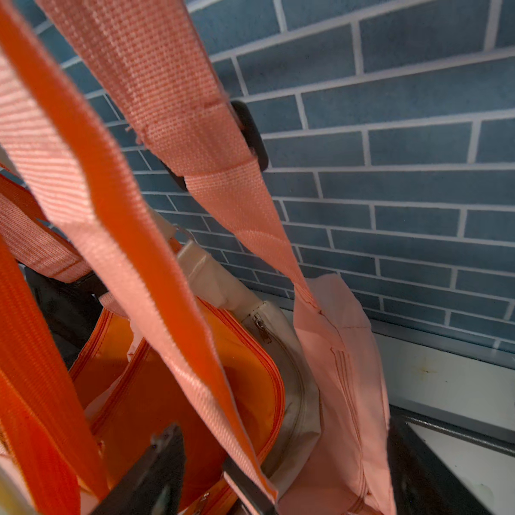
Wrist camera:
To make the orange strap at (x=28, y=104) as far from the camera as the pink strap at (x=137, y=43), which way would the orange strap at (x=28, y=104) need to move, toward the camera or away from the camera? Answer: away from the camera
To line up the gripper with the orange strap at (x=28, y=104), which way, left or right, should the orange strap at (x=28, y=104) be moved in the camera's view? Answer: right
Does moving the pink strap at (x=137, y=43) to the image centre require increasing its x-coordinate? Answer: yes
